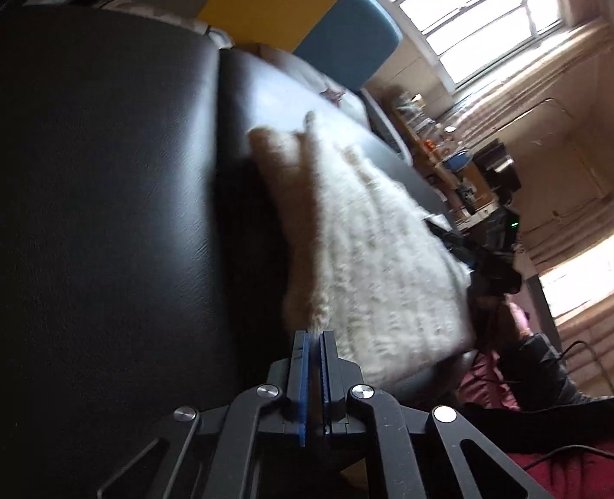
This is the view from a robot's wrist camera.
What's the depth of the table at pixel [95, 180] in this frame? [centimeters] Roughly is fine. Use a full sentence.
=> Looking through the camera, the table at pixel [95, 180] is about 12 centimeters away.
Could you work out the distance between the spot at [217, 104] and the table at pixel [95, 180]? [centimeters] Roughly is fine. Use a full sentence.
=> The segment joining the spot at [217, 104] and the table at pixel [95, 180] has a length of 17 centimeters.
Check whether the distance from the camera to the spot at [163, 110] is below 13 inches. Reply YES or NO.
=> YES
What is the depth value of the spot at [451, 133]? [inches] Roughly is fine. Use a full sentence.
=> From the lens, the spot at [451, 133] is about 58 inches away.
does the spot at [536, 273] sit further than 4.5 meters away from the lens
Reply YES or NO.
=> NO
